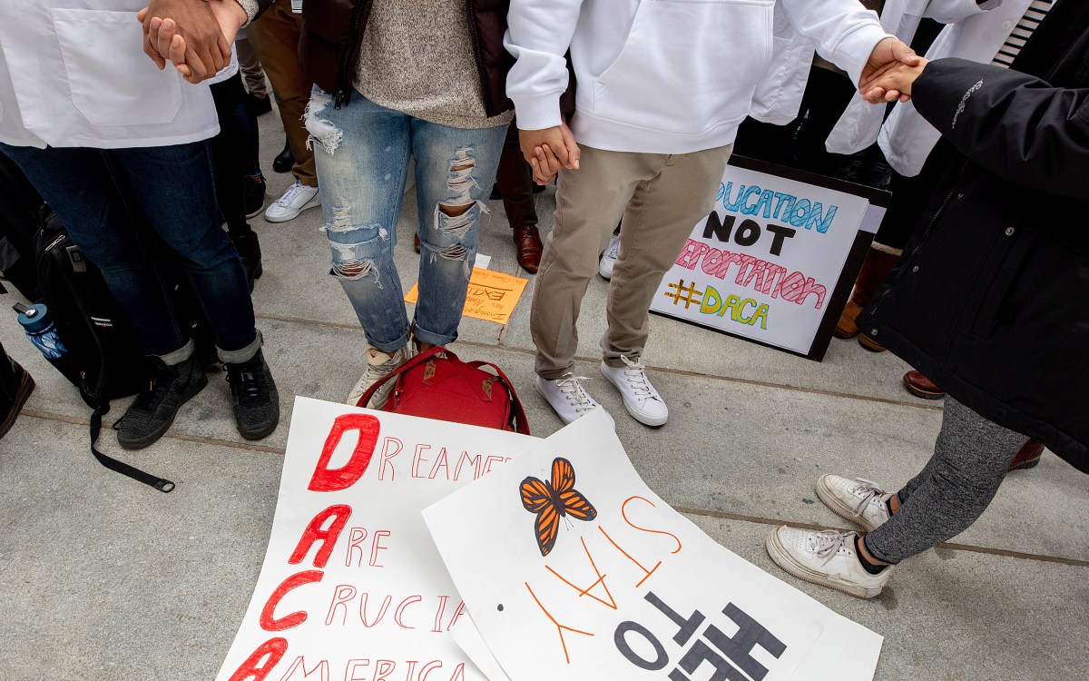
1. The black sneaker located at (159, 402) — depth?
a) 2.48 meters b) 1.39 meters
b
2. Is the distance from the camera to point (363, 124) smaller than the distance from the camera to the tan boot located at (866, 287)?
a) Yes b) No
a
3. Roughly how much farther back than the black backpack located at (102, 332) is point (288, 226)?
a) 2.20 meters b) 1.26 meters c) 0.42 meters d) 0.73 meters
d
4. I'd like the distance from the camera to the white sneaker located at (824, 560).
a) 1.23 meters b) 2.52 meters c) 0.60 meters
a
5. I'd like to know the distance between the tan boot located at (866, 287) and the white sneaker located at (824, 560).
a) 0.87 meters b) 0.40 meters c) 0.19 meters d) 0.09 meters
a
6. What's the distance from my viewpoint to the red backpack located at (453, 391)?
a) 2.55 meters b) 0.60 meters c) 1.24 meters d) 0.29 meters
c
